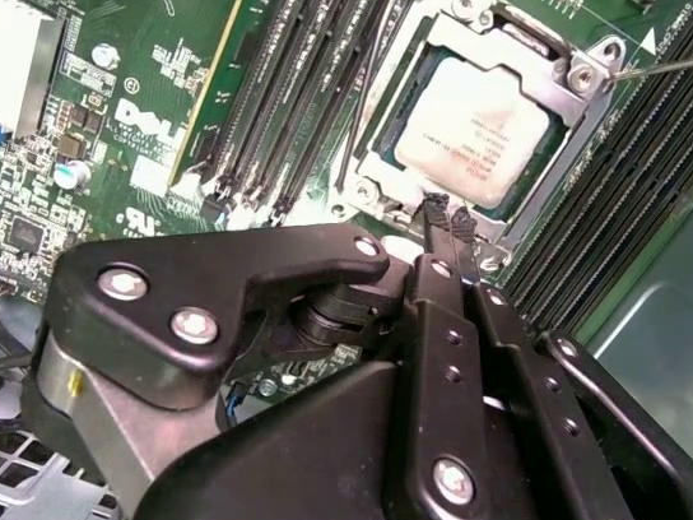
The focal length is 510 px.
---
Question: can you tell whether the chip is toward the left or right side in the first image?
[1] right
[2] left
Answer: [1]

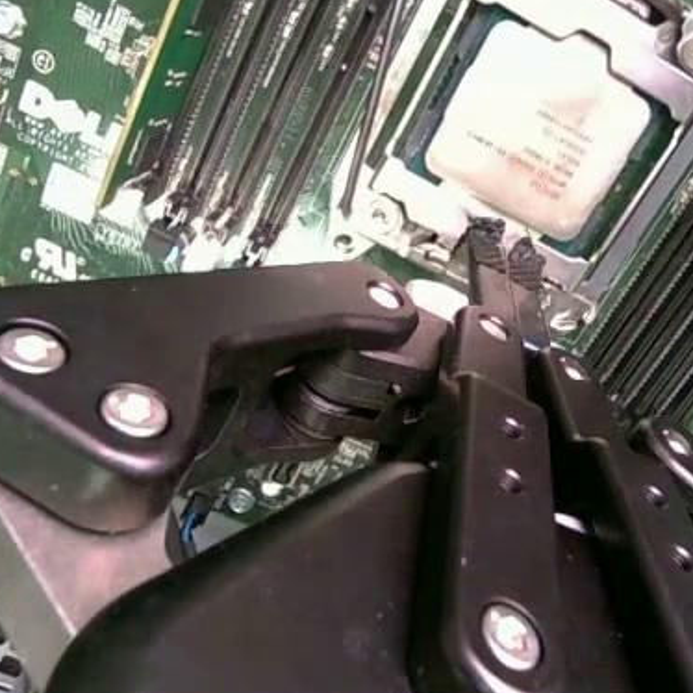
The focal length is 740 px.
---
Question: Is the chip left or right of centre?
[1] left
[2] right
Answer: [2]

